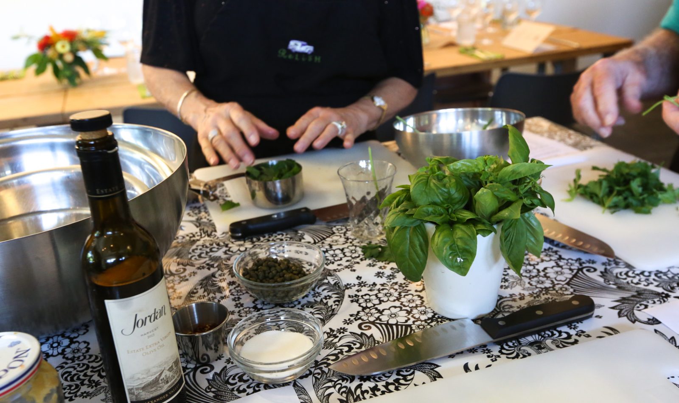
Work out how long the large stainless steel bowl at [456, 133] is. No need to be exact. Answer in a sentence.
At its longest, the large stainless steel bowl at [456, 133] measures roughly 22 cm.
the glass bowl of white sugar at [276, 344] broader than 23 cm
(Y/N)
N
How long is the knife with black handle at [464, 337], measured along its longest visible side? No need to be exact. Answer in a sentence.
The actual length of the knife with black handle at [464, 337] is close to 33 cm.
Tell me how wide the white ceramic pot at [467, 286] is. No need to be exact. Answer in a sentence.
In reality, the white ceramic pot at [467, 286] is 11 cm wide.
